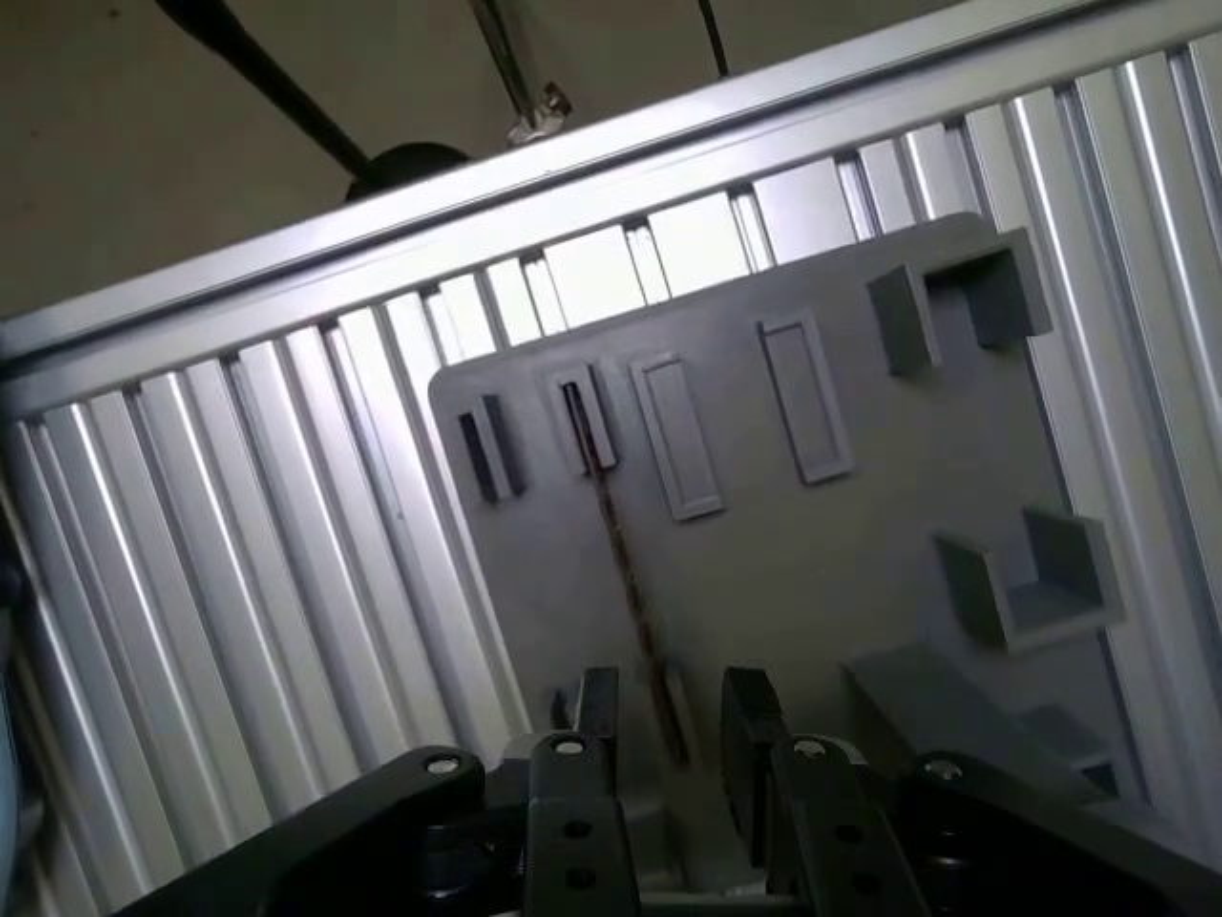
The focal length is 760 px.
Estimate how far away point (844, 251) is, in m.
0.262
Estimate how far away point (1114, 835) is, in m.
0.090
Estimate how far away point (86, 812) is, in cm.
29.3
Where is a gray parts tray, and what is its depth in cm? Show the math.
Pixel: (804, 419)
Edge pixels: (503, 631), (1057, 476)
Apparent span = √((1057 − 503)² + (631 − 476)²) = 575 px
Actual span ≈ 20.7 cm
Depth = focal length × actual span ÷ apparent span = 760 × 20.7 ÷ 575 = 27.4 cm
